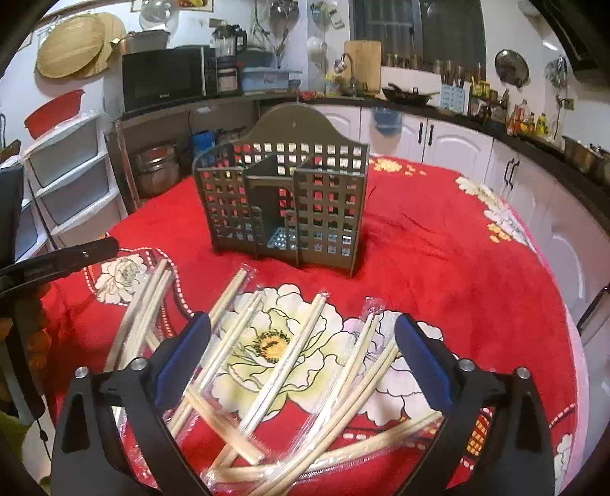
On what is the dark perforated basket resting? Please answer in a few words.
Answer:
On the red floral cloth.
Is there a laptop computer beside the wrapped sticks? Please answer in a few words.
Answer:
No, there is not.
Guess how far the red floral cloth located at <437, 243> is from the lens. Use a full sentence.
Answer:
The picture puts the red floral cloth located at <437, 243> at a depth of 255 millimeters.
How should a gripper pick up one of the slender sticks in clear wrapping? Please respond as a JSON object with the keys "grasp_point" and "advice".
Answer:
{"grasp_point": "near the middle of the stick", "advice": "Close the jaws across its narrow width, grip gently, and lift it clear of neighbouring sticks."}
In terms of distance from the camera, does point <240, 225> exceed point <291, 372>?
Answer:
Yep
